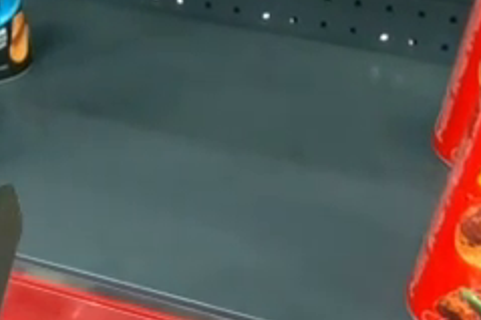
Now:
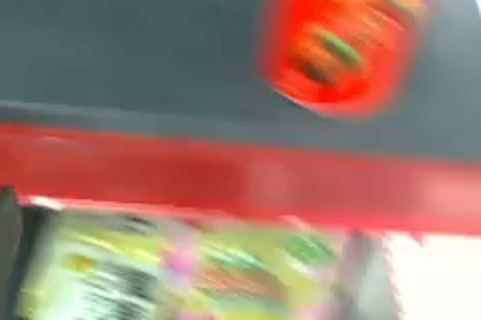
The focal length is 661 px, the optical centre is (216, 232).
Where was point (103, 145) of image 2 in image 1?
out of view
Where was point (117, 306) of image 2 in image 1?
out of view
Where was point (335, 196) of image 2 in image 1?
out of view
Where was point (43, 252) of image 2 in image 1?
out of view
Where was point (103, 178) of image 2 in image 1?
out of view
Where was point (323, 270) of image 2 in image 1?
out of view
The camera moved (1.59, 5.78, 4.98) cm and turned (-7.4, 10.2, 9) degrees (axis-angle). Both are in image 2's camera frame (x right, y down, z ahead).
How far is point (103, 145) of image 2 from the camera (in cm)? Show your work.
Match in image 1: out of view, so can't triangulate
Depth by eye ≈ 30.0 cm
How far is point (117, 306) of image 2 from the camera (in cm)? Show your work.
Match in image 1: out of view, so can't triangulate
Depth by eye ≈ 68.2 cm
